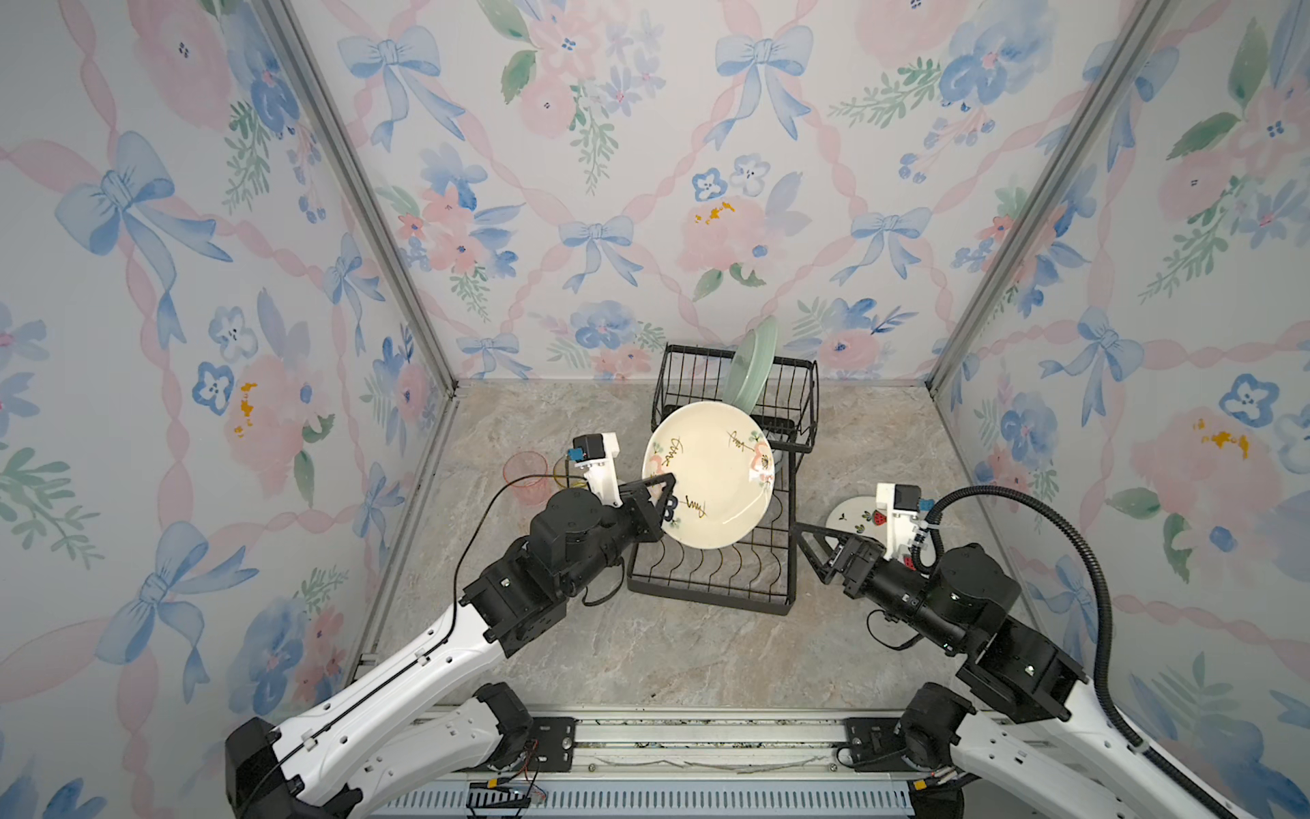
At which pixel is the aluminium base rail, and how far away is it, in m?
(796, 765), 0.739 m
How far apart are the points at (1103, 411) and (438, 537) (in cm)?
115.5
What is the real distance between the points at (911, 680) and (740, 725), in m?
0.285
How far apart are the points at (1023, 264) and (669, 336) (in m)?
0.712
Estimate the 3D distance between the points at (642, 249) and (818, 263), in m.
0.356
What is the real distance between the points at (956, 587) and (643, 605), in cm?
53.4
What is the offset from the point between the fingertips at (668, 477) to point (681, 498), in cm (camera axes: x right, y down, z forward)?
1.8, 2.9, 0.2
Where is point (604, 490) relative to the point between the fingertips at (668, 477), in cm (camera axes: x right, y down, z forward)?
-7.7, 0.9, -8.0
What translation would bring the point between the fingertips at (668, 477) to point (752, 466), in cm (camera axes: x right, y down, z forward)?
11.9, -1.3, 3.6
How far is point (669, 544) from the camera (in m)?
0.949
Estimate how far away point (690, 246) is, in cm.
99.9
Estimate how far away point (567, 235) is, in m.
0.983
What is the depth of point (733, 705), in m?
0.794
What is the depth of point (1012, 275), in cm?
100.2
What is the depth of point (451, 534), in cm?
97.6
